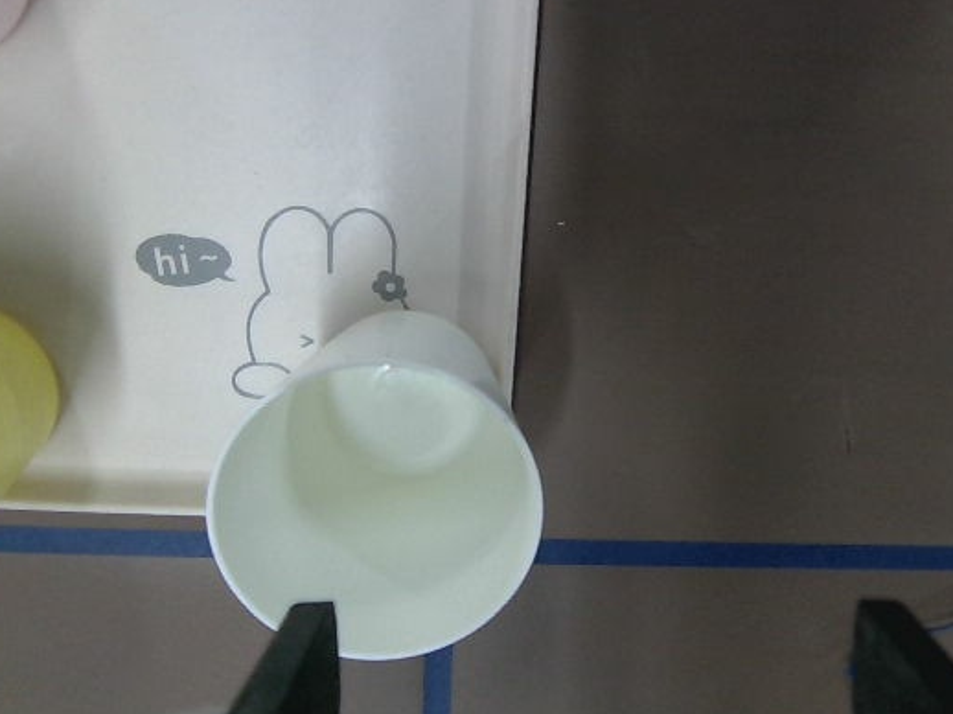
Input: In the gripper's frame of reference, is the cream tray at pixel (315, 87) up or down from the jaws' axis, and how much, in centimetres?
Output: Seen from the wrist camera, the cream tray at pixel (315, 87) sits off the gripper axis vertically, at 11.2 centimetres up.
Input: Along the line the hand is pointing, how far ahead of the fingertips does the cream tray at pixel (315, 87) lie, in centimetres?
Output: Projected onto the approach axis, the distance from the fingertips to the cream tray at pixel (315, 87) comes to 10.5 centimetres.
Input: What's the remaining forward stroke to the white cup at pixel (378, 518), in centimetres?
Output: Along where the gripper points, the separation between its tips and the white cup at pixel (378, 518) is 9.7 centimetres.
